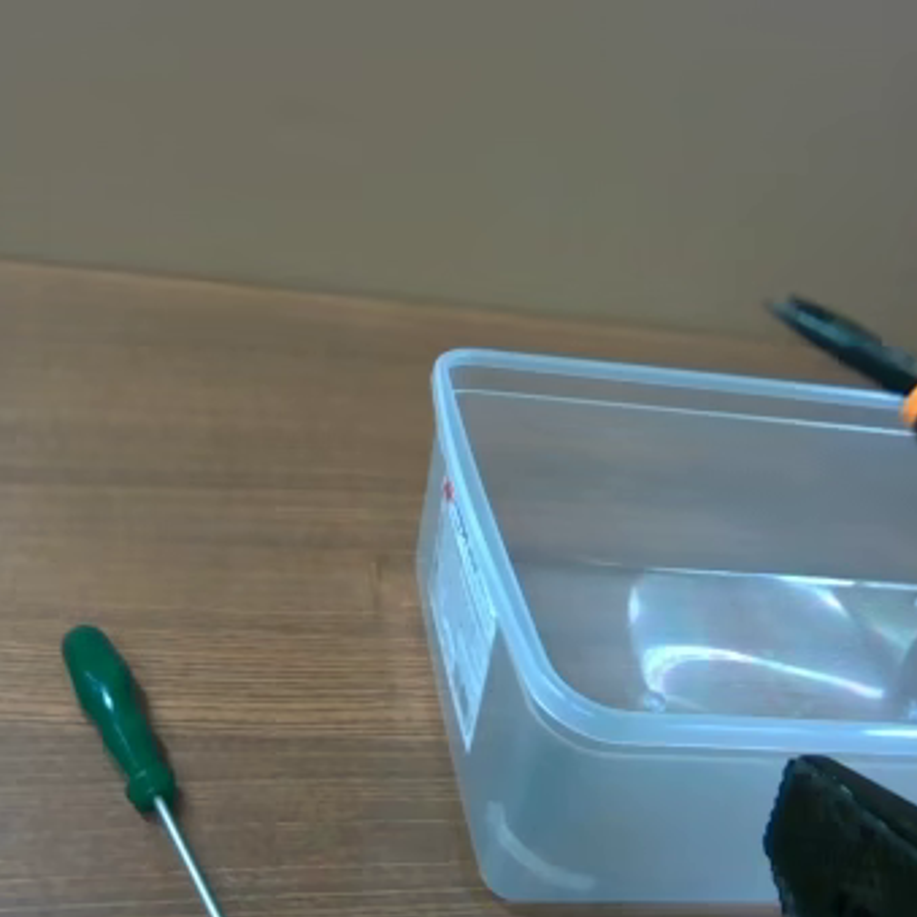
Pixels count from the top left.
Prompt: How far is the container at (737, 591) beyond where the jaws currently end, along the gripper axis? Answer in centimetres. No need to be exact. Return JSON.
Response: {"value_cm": 27}

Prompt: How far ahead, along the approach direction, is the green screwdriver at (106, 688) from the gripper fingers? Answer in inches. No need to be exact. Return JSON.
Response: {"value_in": 6}

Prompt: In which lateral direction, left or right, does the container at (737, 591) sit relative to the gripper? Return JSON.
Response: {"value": "right"}

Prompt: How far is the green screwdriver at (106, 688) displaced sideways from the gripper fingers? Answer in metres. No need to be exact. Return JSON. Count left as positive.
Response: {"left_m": 0.08}

